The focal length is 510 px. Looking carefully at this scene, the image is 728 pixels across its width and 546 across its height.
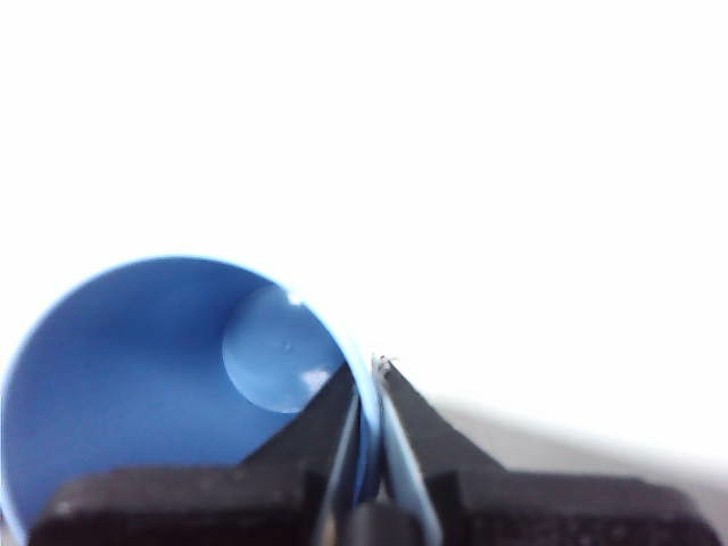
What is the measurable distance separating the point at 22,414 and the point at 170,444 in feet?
0.16

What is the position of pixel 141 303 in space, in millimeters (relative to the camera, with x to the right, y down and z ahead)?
(-66, 9, 146)

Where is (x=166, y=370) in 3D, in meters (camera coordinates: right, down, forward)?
(-0.068, 0.033, 0.171)

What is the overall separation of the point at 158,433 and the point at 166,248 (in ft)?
0.22

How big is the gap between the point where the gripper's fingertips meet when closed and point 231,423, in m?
0.09

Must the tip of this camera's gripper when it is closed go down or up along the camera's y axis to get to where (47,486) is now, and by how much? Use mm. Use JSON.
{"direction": "down", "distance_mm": 22}

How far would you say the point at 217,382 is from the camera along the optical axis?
0.19 m

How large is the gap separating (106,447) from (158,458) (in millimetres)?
18

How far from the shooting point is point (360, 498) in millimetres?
113

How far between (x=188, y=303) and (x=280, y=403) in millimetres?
63

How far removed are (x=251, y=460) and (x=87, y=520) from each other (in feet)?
0.10

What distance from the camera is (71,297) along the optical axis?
0.12 meters

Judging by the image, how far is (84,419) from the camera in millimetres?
139

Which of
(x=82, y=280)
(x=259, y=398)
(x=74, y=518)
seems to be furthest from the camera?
(x=259, y=398)

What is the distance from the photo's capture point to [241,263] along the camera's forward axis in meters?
0.12

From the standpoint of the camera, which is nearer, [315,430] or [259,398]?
[315,430]

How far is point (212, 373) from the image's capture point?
19.3cm

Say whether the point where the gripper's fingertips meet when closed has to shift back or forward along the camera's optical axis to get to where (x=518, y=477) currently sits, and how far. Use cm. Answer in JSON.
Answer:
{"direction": "back", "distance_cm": 6.5}

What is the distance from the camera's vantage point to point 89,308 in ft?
0.43

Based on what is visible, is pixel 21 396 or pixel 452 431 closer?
pixel 452 431

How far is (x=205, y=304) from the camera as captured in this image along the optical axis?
17.5 cm

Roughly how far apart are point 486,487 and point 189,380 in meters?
0.15

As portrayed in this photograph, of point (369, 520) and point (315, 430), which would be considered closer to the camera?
point (369, 520)

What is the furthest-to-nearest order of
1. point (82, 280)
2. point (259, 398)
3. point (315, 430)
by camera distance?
1. point (259, 398)
2. point (82, 280)
3. point (315, 430)

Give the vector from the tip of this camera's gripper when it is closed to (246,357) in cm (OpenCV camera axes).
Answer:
(-5.2, 0.5, 8.3)

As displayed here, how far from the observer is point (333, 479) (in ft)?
0.26

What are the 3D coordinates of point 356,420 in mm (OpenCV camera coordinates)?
(-3, 31, 106)
